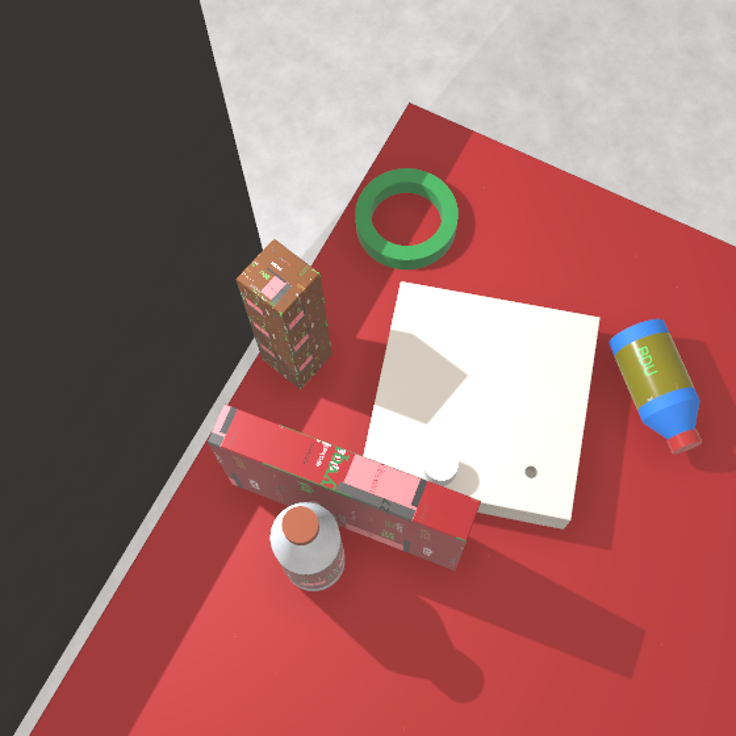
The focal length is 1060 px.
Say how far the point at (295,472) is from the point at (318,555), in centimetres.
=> 7.2
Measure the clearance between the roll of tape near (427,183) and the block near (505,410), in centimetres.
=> 3.3
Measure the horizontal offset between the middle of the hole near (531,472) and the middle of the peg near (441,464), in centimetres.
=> 8.6
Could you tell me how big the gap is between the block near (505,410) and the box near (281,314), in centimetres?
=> 5.7
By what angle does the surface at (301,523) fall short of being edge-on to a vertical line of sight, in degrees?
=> 90
